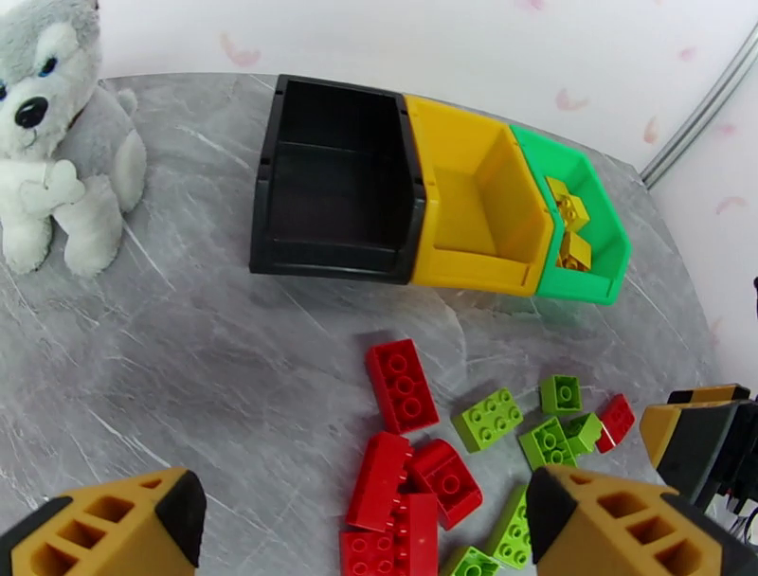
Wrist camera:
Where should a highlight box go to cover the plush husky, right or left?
Left.
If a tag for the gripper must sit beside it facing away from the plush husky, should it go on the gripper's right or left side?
Right.
